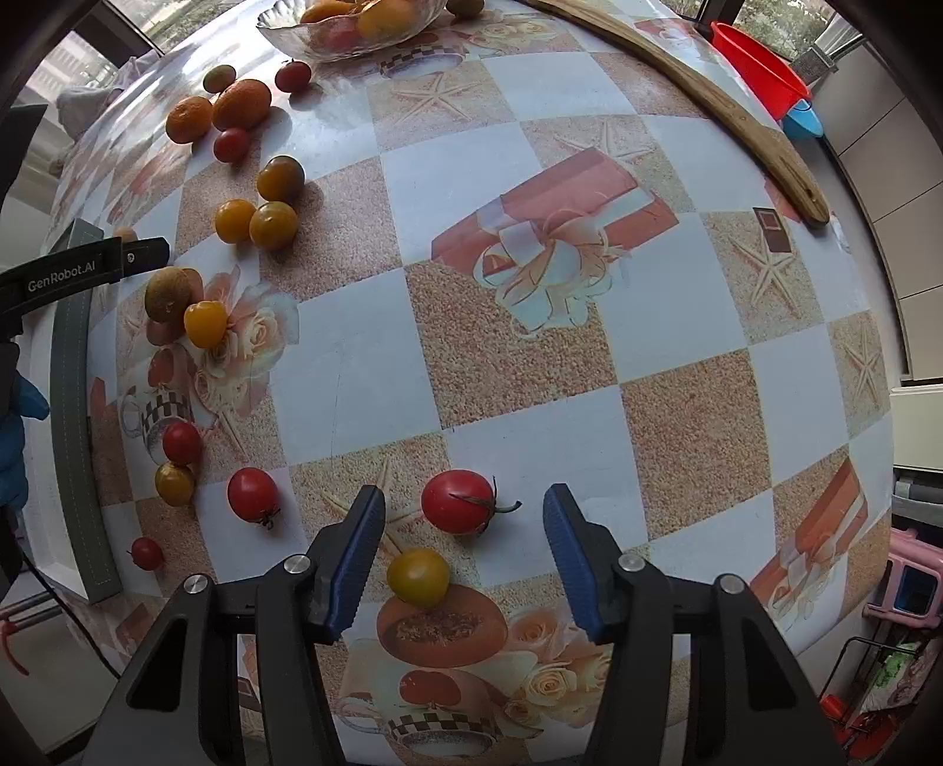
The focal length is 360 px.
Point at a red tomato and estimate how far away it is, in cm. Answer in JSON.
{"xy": [458, 501], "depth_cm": 10.8}
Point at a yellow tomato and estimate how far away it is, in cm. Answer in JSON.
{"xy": [418, 577], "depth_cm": 11.0}
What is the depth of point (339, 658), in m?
0.126
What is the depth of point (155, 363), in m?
0.144
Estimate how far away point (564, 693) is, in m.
0.113
